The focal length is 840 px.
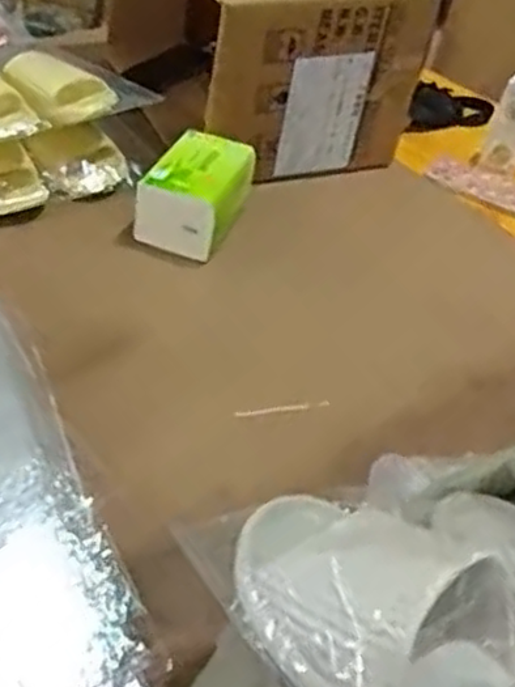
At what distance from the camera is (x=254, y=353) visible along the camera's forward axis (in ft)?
3.454

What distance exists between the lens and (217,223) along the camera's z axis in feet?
2.872

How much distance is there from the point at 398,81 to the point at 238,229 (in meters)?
0.259

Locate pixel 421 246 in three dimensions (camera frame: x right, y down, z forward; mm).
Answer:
(201, -122, 1043)

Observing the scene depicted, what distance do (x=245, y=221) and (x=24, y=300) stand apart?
0.273 m

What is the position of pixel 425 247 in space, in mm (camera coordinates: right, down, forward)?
(206, -120, 1044)

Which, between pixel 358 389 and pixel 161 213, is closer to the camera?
pixel 161 213

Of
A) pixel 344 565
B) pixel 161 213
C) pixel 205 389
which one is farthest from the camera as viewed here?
pixel 205 389

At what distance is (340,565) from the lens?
0.445m

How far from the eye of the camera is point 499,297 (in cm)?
106.3

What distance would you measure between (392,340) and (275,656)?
682mm

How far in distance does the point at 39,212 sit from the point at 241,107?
0.825 ft

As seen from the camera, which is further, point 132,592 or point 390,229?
point 390,229

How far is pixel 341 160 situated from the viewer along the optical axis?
1.026m

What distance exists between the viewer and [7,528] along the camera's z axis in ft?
1.982

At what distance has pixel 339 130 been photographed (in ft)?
3.253

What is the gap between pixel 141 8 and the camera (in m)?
1.165

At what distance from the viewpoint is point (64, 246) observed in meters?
0.910

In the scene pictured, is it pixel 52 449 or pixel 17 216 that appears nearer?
pixel 52 449

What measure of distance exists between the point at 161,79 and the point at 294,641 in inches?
36.79

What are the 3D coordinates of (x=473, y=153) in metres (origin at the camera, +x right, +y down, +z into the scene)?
(0.299, -0.265, 1.163)

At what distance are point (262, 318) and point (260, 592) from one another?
0.602 m

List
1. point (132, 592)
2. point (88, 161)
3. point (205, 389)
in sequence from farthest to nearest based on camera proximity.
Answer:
point (205, 389) → point (88, 161) → point (132, 592)
